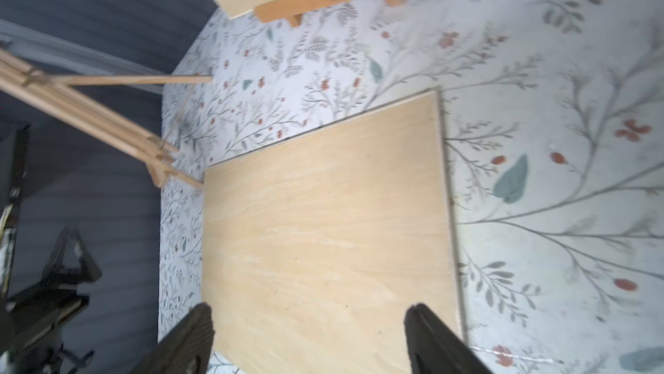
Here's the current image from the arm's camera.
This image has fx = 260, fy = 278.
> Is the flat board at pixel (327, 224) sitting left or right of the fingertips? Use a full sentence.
For alignment with the flat board at pixel (327, 224), the direction of travel is right.
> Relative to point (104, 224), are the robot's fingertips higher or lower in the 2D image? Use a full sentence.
The robot's fingertips are lower in the 2D image.
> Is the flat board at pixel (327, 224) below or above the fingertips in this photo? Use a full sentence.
In the photo, the flat board at pixel (327, 224) is above the fingertips.
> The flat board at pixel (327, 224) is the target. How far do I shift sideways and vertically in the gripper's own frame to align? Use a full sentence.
The alignment correction needed for the flat board at pixel (327, 224) in the gripper frame is 0.014 m to the right and 0.095 m down.
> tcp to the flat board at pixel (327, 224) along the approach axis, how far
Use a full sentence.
For the fingertips to be even with the flat board at pixel (327, 224), the arm must advance 0.176 m.
